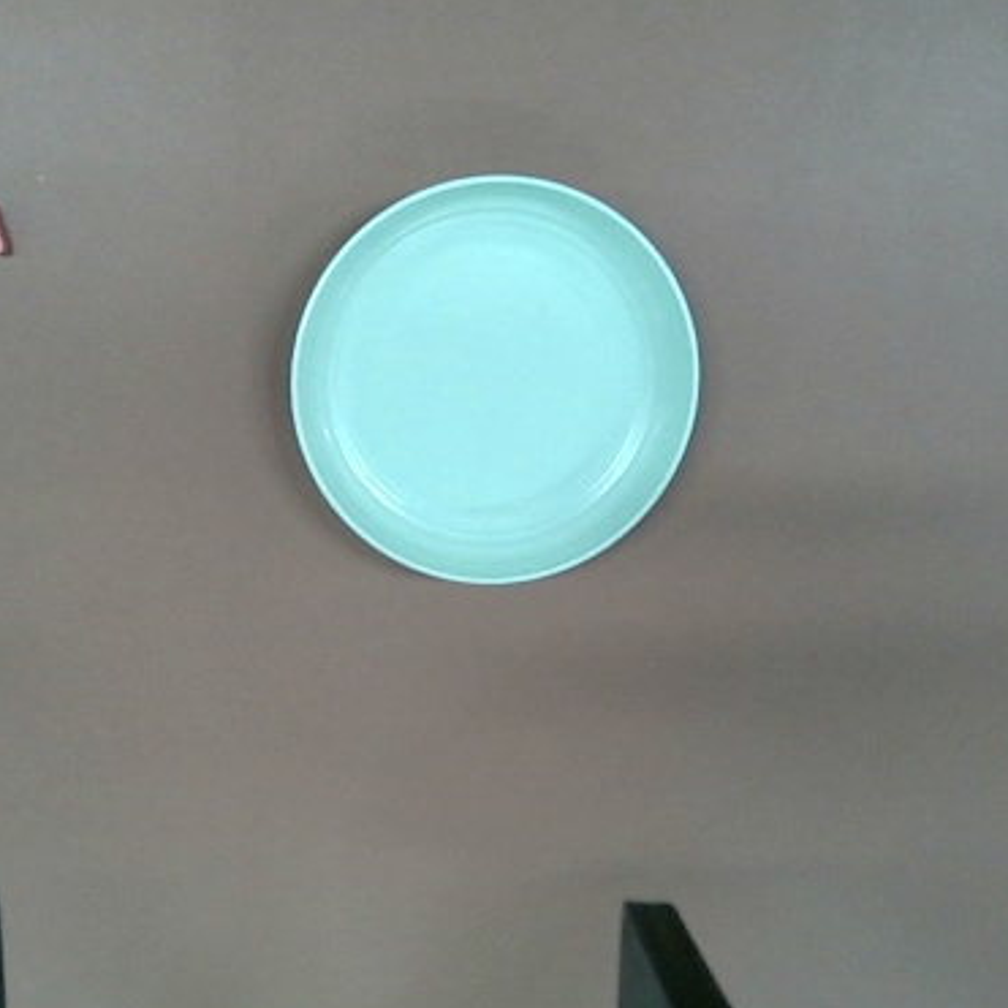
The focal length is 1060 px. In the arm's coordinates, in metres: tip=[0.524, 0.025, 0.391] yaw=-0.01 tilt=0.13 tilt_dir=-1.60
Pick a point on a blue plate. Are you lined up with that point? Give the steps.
Blue plate: at (495, 354)
Going straight down, the gripper lands at: (362, 474)
Offset right in the picture ≈ 0.067 m
Offset up in the picture ≈ 0.060 m
Picture right, in the arm's axes = (cos(yaw), sin(yaw)) = (cos(-0.01), sin(-0.01)) = (1.000, -0.010)
Picture up, in the arm's axes = (-sin(yaw), cos(yaw)) = (0.010, 1.000)
Move = offset right × picture right + offset up × picture up = 0.067 × (1.000, -0.010) + 0.060 × (0.010, 1.000) = (0.068, 0.059) m
New position = tip + move = (0.524, 0.025) + (0.068, 0.059) = (0.592, 0.084) m
Length of the move = √(0.068² + 0.059²) = 0.090 m
Lined up (within 0.02 m)? 0.090 ≥ 0.02, so no
